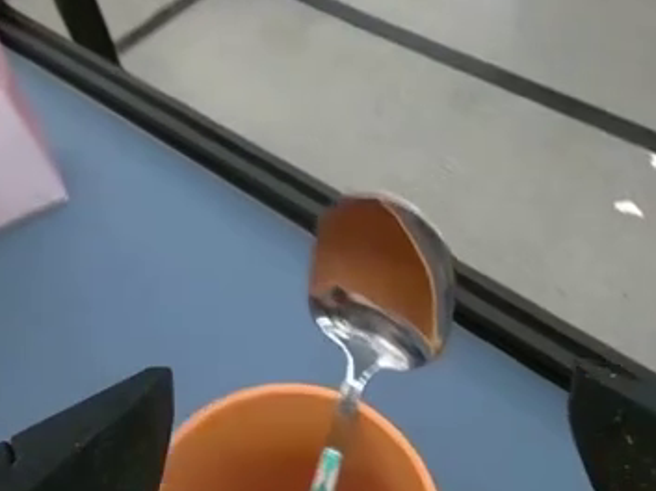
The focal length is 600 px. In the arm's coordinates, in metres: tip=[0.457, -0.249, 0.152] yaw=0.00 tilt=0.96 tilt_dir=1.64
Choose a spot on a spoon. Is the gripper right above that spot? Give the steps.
Spoon: pixel (380, 281)
Where the gripper would land: (374, 489)
Error right in the image ≈ 0.004 m
Error up in the image ≈ 0.029 m
Image right, in the arm's axes = (cos(yaw), sin(yaw)) = (cos(0.00), sin(0.00)) = (1.000, 0.000)
Image up, in the arm's axes = (-sin(yaw), cos(yaw)) = (0.000, 1.000)
Move = error right × image right + error up × image up = 0.004 × (1.000, 0.000) + 0.029 × (0.000, 1.000) = (0.004, 0.029) m
Goal = tip + move = (0.457, -0.249) + (0.004, 0.029) = (0.461, -0.220) m
Length of the move = √(0.004² + 0.029²) = 0.029 m
Lined up (within 0.02 m)? 0.029 ≥ 0.02, so no
